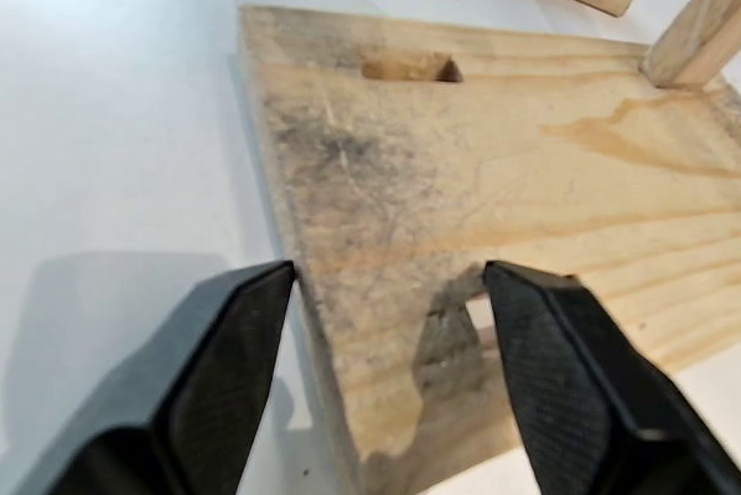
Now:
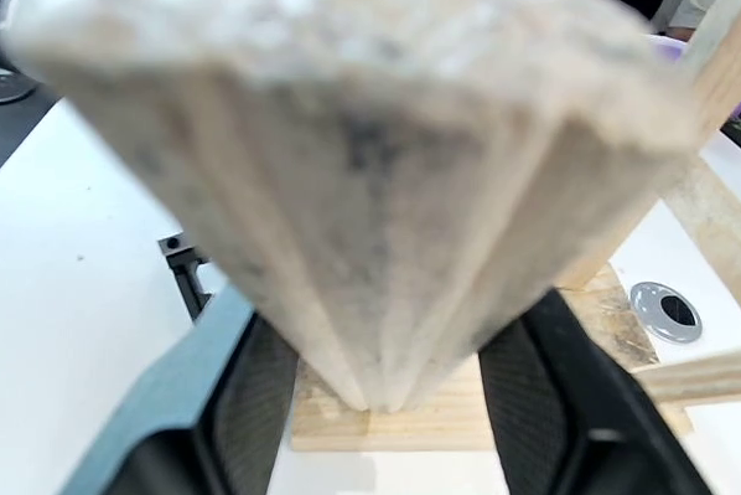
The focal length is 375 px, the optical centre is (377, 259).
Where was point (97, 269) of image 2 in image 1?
out of view
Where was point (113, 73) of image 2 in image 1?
out of view
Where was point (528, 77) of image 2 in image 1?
out of view
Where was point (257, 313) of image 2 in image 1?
on the gripper
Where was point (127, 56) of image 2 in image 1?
out of view
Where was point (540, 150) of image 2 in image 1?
out of view
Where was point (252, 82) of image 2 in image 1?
out of view
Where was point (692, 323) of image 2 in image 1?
out of view
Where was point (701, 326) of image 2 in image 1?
out of view
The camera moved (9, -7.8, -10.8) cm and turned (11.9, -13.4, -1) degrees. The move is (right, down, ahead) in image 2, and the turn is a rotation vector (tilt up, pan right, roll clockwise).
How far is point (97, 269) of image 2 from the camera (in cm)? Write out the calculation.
Same point in image 1: out of view, so can't triangulate
Depth ~ 27.5 cm
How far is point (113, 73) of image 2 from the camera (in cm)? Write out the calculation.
Same point in image 1: out of view, so can't triangulate
Depth ~ 4.0 cm
